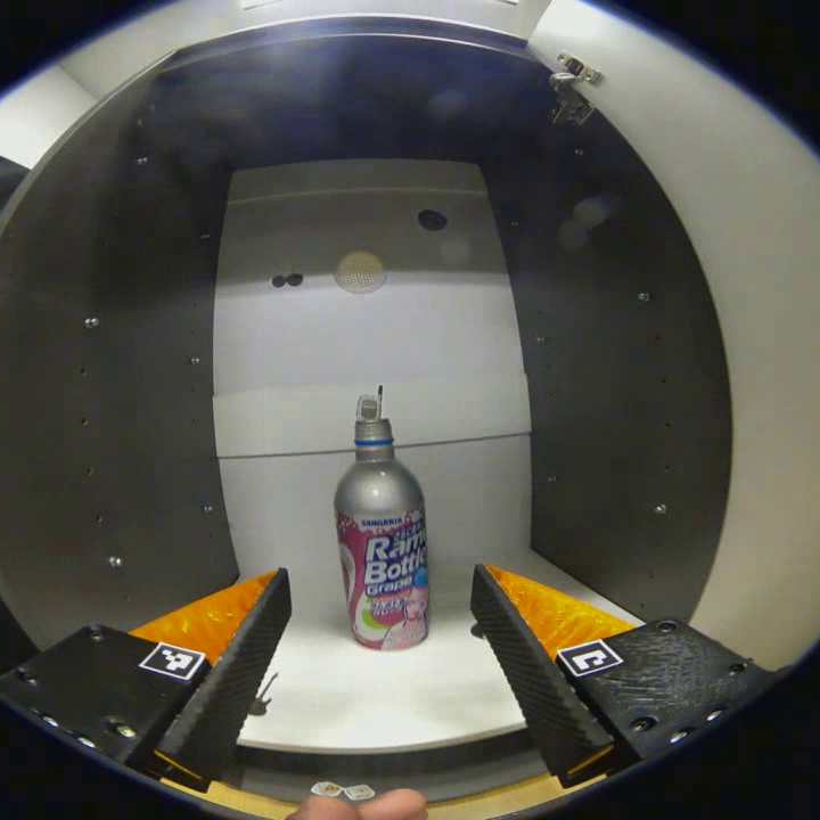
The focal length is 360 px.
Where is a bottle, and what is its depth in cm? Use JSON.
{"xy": [382, 548], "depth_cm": 20.7}
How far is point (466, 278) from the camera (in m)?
0.388
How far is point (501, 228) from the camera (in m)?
0.386
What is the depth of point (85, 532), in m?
0.137
